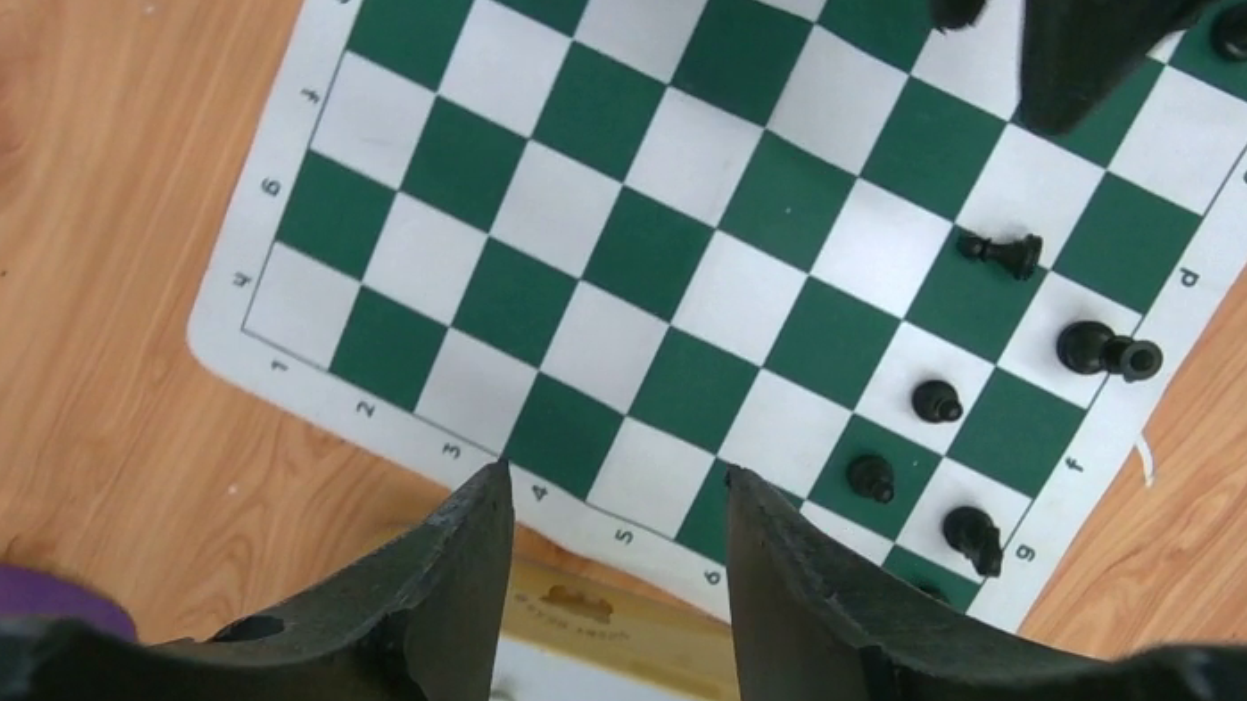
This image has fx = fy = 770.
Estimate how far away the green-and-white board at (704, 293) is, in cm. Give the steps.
True size ≈ 37.1 cm
Edge pixels: (200, 293), (1224, 293)
Size in pixels = 1224 − 200 = 1024 px
Depth = focal length × true size ÷ size in pixels = 770 × 37.1 ÷ 1024 = 27.9 cm
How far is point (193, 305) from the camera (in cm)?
29.6
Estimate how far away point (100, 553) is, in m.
0.319
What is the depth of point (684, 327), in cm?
28.1
